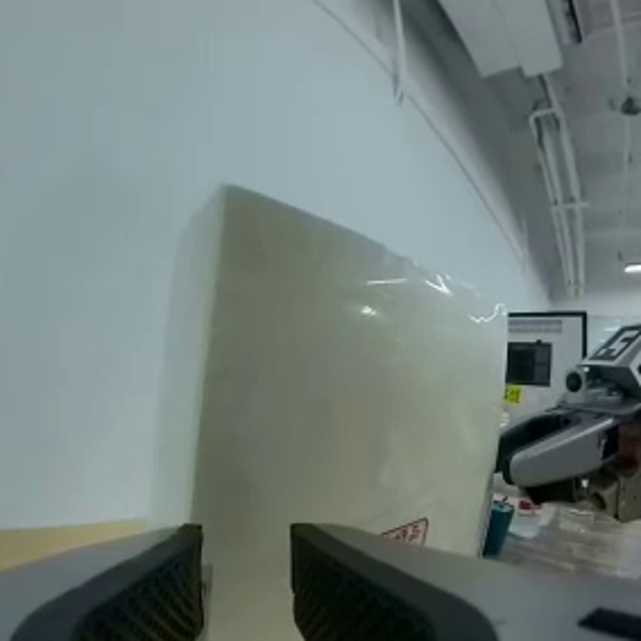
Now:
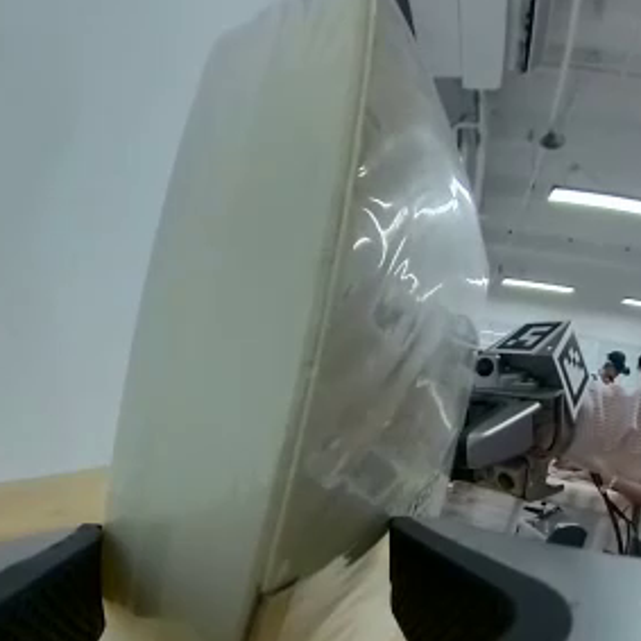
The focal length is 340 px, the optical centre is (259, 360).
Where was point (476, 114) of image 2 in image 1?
[548, 99]
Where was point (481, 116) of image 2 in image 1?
[553, 100]
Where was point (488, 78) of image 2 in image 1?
[547, 58]
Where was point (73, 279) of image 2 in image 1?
[171, 354]
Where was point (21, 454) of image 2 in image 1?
[139, 497]
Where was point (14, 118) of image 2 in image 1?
[104, 236]
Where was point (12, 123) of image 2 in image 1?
[103, 240]
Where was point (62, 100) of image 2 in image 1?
[138, 212]
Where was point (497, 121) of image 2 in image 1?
[572, 99]
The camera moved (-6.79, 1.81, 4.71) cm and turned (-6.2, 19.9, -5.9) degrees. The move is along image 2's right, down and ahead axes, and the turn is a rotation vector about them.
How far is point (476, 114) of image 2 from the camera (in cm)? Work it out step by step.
In image 1: (548, 99)
Lens distortion: too large to triangulate
Depth ≈ 203.1 cm
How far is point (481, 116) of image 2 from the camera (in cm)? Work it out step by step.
In image 1: (553, 100)
Lens distortion: too large to triangulate
Depth ≈ 196.8 cm
